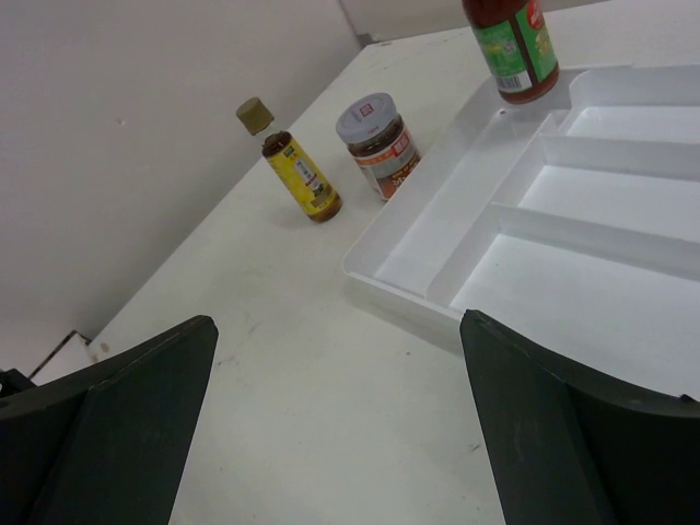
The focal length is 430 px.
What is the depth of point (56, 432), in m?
0.071
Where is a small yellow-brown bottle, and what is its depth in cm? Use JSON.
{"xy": [304, 181], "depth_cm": 46.2}
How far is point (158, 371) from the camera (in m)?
0.107
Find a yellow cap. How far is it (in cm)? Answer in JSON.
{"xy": [254, 114], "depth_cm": 41.2}
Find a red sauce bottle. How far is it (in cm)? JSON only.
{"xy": [509, 27], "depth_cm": 33.9}
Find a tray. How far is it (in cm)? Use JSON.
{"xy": [548, 218], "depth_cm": 30.9}
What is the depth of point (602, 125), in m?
0.373
